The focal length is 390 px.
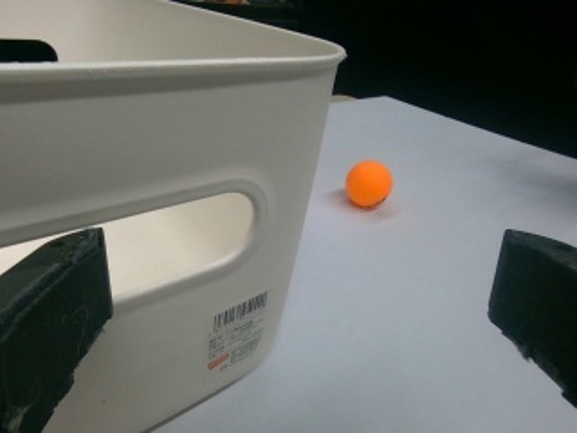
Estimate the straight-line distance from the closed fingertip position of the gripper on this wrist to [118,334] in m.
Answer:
0.065

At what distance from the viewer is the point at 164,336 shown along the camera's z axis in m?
0.137

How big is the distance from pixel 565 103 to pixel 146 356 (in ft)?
2.356

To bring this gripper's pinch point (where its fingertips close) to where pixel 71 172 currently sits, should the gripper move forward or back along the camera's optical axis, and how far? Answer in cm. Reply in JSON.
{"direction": "back", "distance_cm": 2.7}

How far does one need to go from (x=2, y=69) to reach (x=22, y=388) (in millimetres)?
56

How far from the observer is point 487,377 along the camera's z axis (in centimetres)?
21.6

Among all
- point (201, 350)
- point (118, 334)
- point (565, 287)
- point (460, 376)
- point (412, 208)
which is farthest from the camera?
point (412, 208)

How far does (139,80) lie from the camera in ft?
0.285

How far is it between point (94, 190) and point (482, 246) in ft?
1.038

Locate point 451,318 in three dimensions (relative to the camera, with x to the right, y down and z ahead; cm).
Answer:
(10.2, 6.4, 25.2)

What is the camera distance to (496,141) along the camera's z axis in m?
0.581

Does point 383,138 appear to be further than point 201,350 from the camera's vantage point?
Yes

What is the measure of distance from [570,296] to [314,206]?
0.922 feet

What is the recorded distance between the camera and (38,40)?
0.271 m

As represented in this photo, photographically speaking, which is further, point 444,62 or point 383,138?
point 444,62

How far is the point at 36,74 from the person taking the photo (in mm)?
72

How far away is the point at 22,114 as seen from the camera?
75 millimetres

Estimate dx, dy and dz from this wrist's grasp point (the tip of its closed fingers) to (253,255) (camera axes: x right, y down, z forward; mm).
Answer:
(-16, 7, 36)

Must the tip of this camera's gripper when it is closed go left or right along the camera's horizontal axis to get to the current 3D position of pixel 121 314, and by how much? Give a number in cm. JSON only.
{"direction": "left", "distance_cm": 5.4}

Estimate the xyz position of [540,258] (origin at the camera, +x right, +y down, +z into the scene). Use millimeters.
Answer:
(48, 8, 77)

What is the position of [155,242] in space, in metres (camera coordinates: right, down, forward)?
(-0.093, 0.018, 0.270)

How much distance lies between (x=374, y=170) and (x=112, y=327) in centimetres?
26.9

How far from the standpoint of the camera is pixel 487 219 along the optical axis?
37.3 centimetres

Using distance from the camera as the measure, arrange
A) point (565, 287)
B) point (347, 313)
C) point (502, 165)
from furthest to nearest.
point (502, 165), point (347, 313), point (565, 287)

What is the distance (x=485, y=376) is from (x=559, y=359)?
166 millimetres

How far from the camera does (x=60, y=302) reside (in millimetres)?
64

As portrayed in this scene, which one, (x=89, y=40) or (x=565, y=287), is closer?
(x=565, y=287)
